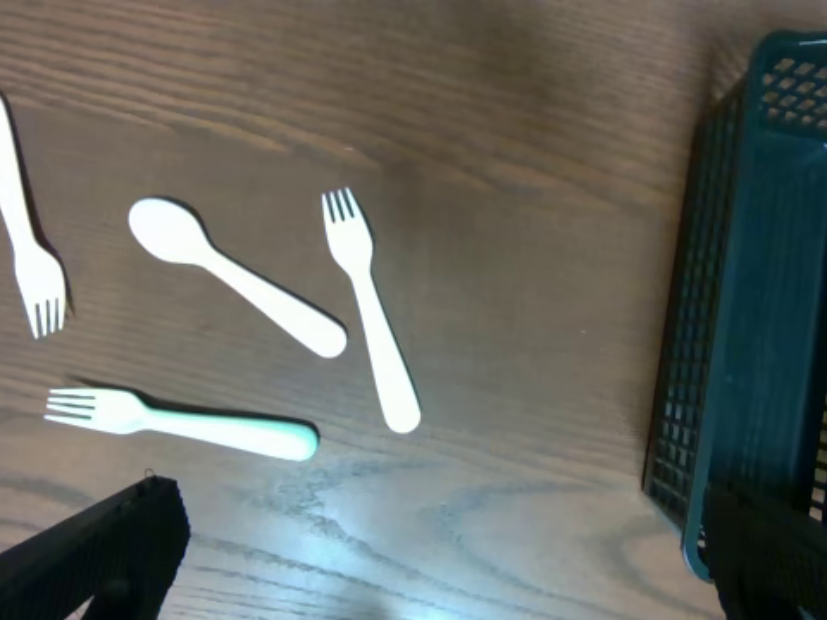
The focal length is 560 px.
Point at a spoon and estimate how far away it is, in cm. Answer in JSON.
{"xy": [167, 229], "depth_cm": 35.1}
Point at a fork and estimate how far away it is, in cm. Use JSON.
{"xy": [38, 269], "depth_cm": 34.5}
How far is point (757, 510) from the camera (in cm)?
8.0
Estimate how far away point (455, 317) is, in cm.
36.3
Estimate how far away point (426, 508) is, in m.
0.35
